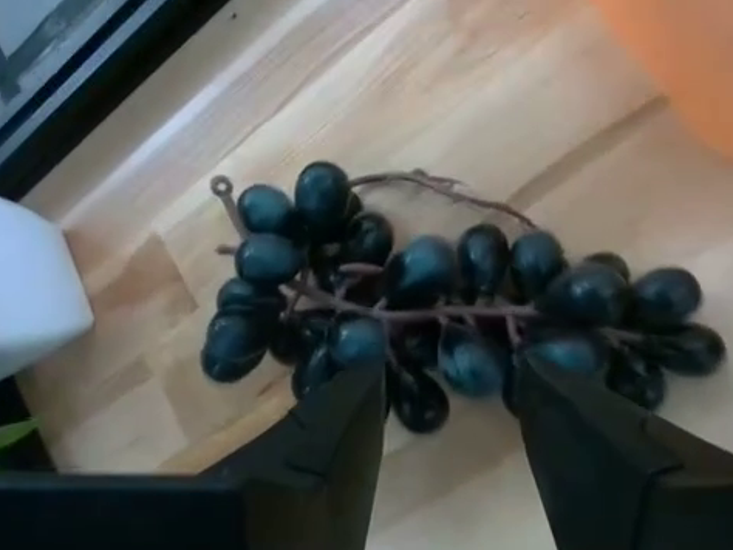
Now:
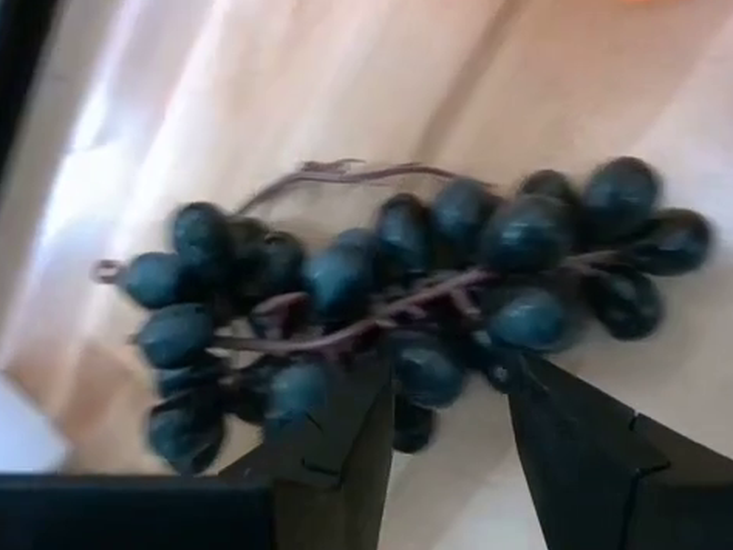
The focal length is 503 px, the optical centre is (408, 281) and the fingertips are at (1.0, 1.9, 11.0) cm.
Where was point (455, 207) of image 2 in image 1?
[532, 252]
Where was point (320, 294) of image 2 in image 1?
[404, 275]
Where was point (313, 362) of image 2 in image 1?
[373, 325]
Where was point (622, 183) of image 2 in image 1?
[672, 287]
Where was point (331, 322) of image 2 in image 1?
[394, 301]
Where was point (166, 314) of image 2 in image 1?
[268, 239]
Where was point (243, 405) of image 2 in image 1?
[286, 342]
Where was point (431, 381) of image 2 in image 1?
[474, 375]
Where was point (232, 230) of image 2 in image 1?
[349, 196]
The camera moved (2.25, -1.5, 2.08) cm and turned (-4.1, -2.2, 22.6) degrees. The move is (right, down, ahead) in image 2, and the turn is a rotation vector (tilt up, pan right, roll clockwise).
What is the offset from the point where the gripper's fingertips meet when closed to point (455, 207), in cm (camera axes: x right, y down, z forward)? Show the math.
In image 1: (532, 252)
Lens distortion: small
Corrected for the turn = (532, 252) rotated by (4.1, 2.2, -22.6) degrees = (525, 166)
Disparity in x = 525 − 455 = 70 px
Pixels from centre = 525 − 408 = 117 px
Depth = (focal length × move right − pixels from centre × move ahead) ÷ disparity = (503 × 2.25 − 117 × 2.08) ÷ 70 = (1131.75 − 243.36) ÷ 70 = 888.39 ÷ 70 = 12.7 cm
Right of the camera = (x − centre x) × depth ÷ focal length = (455 − 408) × 12.7 ÷ 503 = 1.2 cm
Down from the camera = (y − centre y) × depth ÷ focal length = (207 − 281) × 12.7 ÷ 503 = -1.9 cm
From the fingertips = (right, down, depth) − fingertips = (1.2, -1.9, 12.7) − (1.0, 1.9, 11.0) = (0.2, -3.8, 1.7) cm
Between the fingers? no
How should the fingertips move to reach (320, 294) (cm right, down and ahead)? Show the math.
In image 1: (404, 275)
Lens distortion: small
Corrected for the turn = (404, 275) rotated by (4.1, 2.2, -22.6) degrees = (414, 238)
Disparity in x = 414 − 320 = 94 px
Pixels from centre = 414 − 408 = 6 px
Depth = (focal length × move right − pixels from centre × move ahead) ÷ disparity = (503 × 2.25 − 6 × 2.08) ÷ 94 = (1131.75 − 12.48) ÷ 94 = 1119.27 ÷ 94 = 11.9 cm
Right of the camera = (x − centre x) × depth ÷ focal length = (320 − 408) × 11.9 ÷ 503 = -2.1 cm
Down from the camera = (y − centre y) × depth ÷ focal length = (294 − 281) × 11.9 ÷ 503 = 0.3 cm
From the fingertips = (right, down, depth) − fingertips = (-2.1, 0.3, 11.9) − (1.0, 1.9, 11.0) = (-3.1, -1.6, 0.9) cm
Between the fingers? maybe
